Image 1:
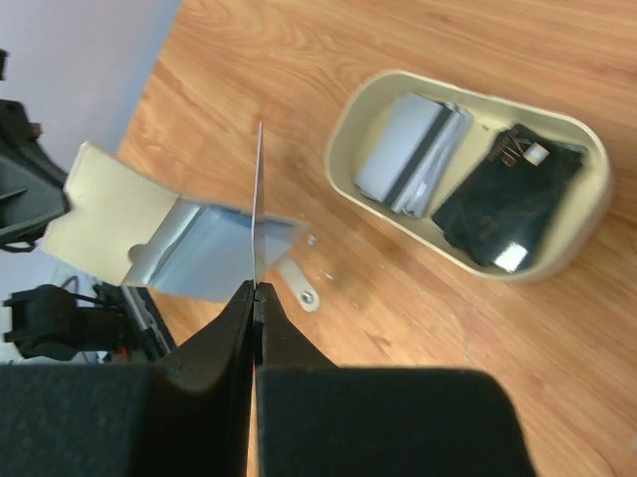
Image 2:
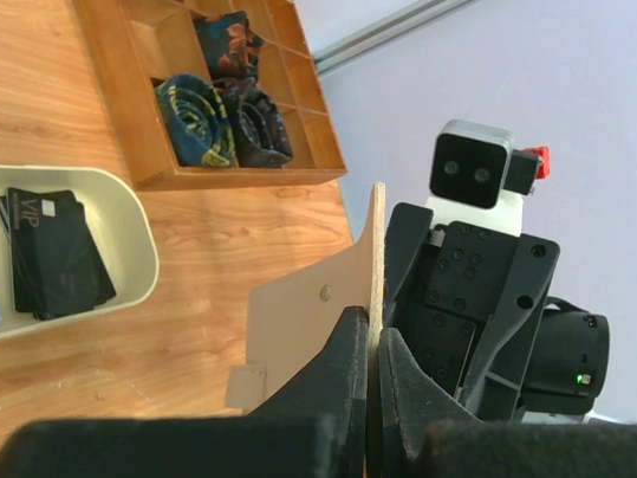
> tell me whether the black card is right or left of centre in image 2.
Left.
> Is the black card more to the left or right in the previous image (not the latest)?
Right.
